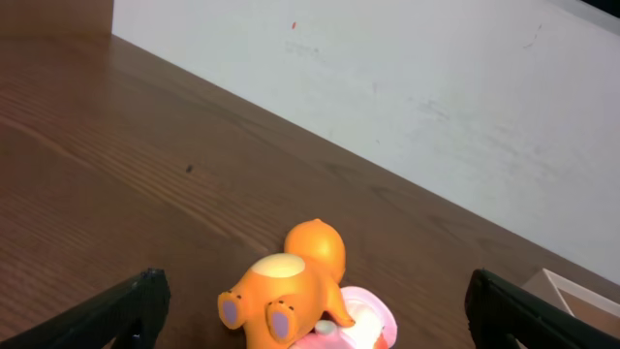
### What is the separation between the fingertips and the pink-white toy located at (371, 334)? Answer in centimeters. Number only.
17.1

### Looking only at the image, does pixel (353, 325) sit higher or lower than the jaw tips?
lower

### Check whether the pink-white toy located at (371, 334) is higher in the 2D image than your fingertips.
no

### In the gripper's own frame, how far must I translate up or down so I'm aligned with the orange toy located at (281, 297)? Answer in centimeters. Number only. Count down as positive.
9.3

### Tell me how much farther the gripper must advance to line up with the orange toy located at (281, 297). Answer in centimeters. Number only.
8.2

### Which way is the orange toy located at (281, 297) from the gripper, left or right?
left

